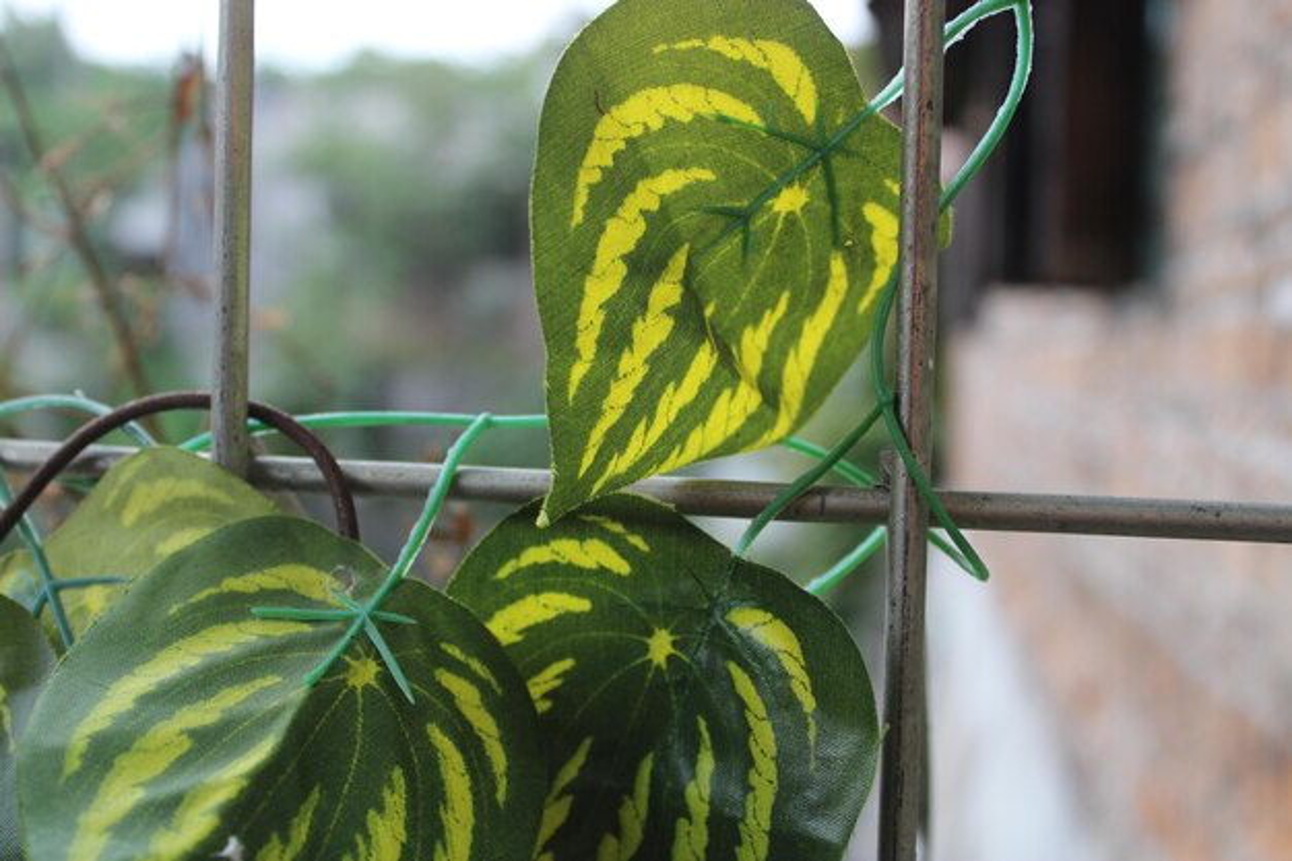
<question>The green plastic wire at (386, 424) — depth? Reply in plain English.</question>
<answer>The distance between the lens and the green plastic wire at (386, 424) is 350 mm.</answer>
